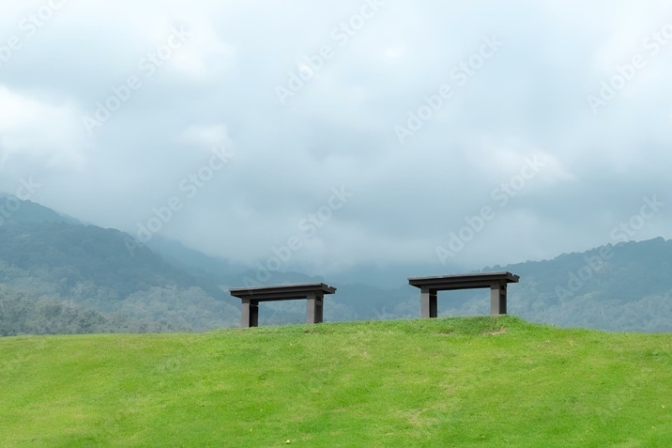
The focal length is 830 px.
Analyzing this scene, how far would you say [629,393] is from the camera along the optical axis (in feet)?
72.0

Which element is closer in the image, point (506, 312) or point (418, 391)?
point (418, 391)

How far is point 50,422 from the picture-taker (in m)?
23.9

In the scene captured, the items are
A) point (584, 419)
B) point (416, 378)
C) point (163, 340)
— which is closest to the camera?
point (584, 419)

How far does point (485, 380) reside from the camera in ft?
79.0

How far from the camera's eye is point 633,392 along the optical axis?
868 inches

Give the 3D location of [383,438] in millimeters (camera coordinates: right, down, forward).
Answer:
(1210, 5457, 20955)

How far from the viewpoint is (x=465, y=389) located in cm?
2359

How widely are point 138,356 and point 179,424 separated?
6.39m

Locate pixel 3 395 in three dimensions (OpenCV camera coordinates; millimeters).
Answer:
(-10373, 5381, 26420)

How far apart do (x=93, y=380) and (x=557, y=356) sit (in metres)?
14.8

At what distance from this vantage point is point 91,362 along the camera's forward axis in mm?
28627

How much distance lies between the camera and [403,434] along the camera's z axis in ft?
69.0

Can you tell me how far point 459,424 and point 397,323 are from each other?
9554 mm

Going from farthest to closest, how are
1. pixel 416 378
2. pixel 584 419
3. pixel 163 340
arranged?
pixel 163 340 → pixel 416 378 → pixel 584 419

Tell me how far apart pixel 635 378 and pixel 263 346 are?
1254 cm

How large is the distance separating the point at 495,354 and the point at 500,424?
5582 millimetres

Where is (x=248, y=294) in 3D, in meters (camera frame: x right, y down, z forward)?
(-3.59, 2.91, 34.25)

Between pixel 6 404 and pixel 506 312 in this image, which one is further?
pixel 506 312

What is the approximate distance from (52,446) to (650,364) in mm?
17059

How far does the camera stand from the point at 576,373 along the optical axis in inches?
938

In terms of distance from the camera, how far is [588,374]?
2365cm
